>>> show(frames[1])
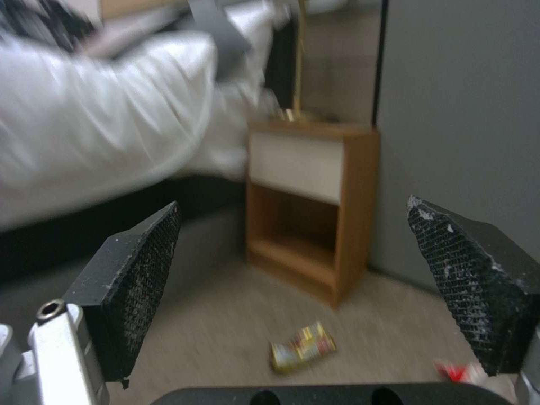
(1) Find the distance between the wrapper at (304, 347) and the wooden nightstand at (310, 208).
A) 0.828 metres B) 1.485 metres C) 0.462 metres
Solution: C) 0.462 metres
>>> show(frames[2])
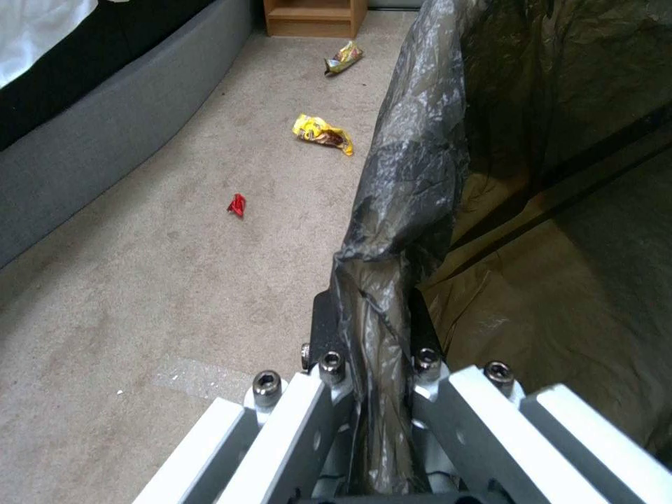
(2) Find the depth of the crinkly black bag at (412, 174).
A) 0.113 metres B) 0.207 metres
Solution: A) 0.113 metres
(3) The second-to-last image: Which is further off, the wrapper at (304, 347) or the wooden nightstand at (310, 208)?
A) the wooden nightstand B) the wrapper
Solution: A) the wooden nightstand
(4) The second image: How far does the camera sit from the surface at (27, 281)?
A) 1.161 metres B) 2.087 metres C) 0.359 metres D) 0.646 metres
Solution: D) 0.646 metres
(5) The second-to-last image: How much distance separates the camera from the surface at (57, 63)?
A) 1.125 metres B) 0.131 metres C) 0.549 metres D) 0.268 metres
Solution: C) 0.549 metres
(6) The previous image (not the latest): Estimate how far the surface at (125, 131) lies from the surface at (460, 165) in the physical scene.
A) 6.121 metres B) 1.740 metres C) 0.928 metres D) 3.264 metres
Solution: C) 0.928 metres
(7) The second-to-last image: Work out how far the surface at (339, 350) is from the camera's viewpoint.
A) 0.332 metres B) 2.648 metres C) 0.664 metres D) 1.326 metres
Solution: C) 0.664 metres
